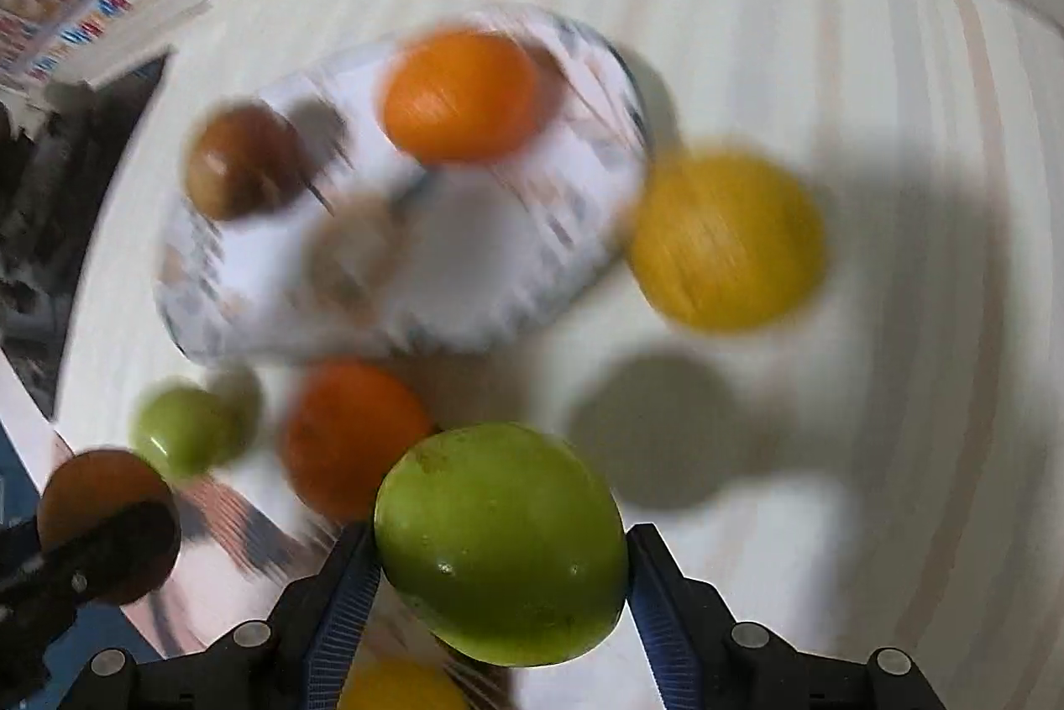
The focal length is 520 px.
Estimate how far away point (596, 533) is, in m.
0.102
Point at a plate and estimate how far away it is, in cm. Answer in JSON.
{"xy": [467, 259], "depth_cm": 20.5}
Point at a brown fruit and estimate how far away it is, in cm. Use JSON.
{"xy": [248, 160], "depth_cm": 20.1}
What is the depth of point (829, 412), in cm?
15.7
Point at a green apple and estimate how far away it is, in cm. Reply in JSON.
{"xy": [500, 539], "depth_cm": 9.9}
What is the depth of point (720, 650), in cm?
7.3
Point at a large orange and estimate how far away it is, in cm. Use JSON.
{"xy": [355, 418], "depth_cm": 17.5}
